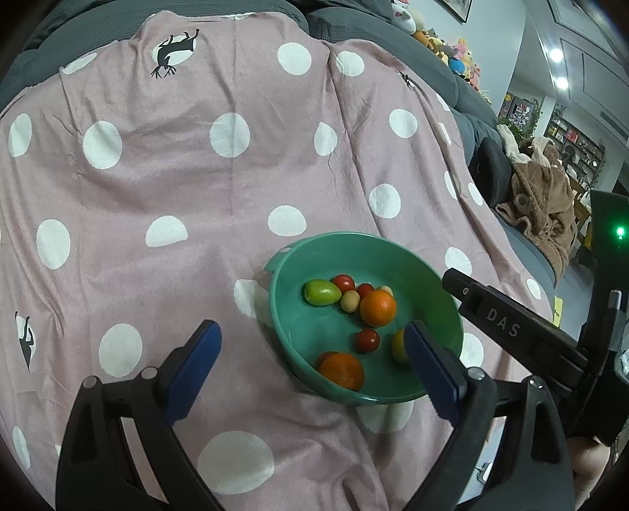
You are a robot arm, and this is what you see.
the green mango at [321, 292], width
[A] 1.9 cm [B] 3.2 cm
[B]

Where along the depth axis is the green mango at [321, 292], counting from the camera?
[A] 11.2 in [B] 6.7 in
[A]

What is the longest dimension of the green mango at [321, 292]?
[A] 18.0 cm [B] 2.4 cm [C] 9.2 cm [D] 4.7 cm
[D]

